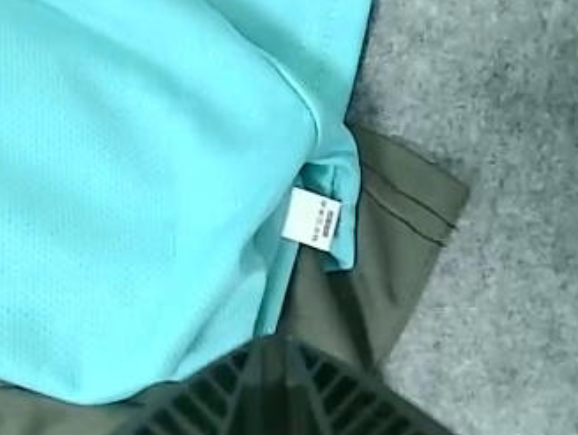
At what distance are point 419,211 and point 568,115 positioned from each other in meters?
0.048

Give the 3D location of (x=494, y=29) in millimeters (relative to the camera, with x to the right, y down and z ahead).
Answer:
(55, -51, 213)

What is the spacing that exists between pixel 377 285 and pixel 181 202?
0.059m

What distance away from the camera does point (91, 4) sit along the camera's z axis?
0.198 metres

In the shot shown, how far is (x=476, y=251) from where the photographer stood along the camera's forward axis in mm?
215

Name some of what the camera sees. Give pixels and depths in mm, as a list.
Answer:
- folded teal shirt (36, 135): 181 mm
- dark olive shirt (379, 273): 211 mm

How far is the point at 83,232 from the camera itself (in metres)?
0.180

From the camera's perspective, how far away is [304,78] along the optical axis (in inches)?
8.34

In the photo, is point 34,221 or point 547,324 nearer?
point 34,221

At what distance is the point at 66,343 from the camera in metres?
0.179

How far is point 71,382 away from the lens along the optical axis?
18.0 centimetres

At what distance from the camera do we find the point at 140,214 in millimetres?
183

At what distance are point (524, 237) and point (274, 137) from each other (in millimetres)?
76

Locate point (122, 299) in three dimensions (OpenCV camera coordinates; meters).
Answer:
(-0.037, 0.018, 0.181)

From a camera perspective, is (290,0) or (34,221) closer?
(34,221)

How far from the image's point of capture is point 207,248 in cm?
18.2

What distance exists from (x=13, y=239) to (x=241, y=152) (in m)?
0.053
